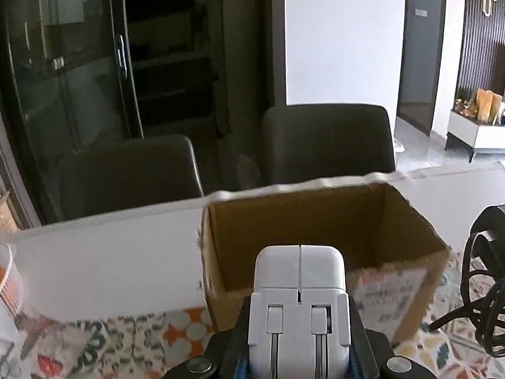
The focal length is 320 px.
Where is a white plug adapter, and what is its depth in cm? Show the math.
Pixel: (299, 314)
Edges: (249, 315), (350, 315)
Apparent size = 350 - 249 = 101 px
Actual size ≈ 3.0 cm
Distance from the camera = focal length · actual size / apparent size = 320 · 3.0 / 101 = 9.5 cm
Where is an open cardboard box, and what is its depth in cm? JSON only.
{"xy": [293, 220], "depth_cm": 41.1}
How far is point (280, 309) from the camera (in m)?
0.092
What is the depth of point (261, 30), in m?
1.333
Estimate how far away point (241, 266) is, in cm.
44.2
